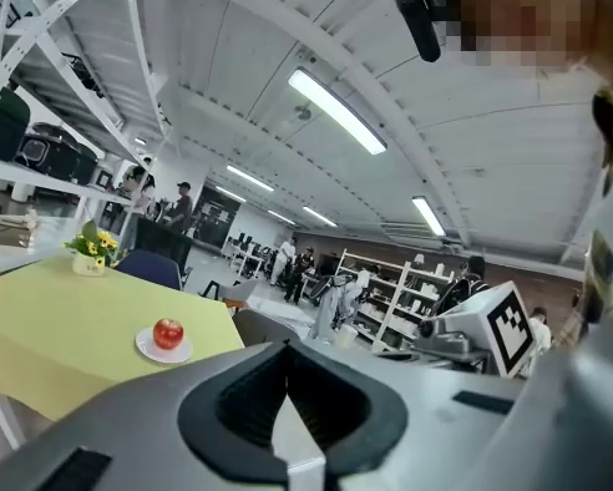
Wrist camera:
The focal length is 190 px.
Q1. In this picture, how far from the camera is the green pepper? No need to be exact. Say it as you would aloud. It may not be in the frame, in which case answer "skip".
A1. skip

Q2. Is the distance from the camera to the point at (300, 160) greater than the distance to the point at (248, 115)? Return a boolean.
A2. True

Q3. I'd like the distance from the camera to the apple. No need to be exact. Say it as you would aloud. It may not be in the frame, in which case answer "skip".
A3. Thirty-five centimetres.

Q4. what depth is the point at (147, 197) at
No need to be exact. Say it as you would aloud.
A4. One hundred ninety-one centimetres.

